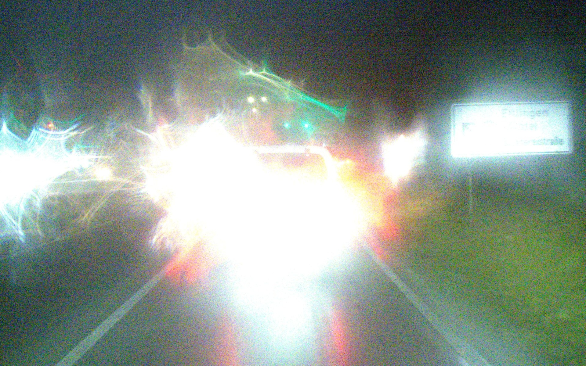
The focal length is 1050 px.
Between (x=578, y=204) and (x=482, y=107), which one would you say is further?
(x=482, y=107)

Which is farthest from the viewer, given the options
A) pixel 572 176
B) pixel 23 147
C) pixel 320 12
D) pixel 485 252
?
pixel 23 147

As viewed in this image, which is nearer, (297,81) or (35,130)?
(297,81)

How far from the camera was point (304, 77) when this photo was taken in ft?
45.2

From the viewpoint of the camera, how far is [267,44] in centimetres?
1372

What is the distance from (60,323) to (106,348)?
1.29 m

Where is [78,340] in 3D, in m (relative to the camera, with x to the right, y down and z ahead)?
(-1.88, 1.41, 9.23)

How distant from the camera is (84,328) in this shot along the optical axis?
32.4 ft

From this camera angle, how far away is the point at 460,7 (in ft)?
56.7

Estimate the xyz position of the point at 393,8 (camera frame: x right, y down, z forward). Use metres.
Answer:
(1.71, -2.82, 17.39)

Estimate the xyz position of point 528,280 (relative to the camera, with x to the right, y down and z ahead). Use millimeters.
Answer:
(2698, 1143, 11895)

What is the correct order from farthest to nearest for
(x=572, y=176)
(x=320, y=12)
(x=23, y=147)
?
(x=23, y=147), (x=572, y=176), (x=320, y=12)

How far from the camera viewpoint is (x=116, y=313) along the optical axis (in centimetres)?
1056

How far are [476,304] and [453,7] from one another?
8.17 m

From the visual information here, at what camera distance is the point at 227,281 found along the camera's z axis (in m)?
13.7

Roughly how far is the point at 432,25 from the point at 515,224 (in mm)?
5105

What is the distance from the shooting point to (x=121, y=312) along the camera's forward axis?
10.8 metres

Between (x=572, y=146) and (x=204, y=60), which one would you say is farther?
(x=572, y=146)

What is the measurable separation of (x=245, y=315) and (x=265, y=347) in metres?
0.50

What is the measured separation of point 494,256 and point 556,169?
21.1ft

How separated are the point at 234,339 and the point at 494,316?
15.8 feet

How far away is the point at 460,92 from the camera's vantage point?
684 inches

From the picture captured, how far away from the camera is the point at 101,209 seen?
3475cm
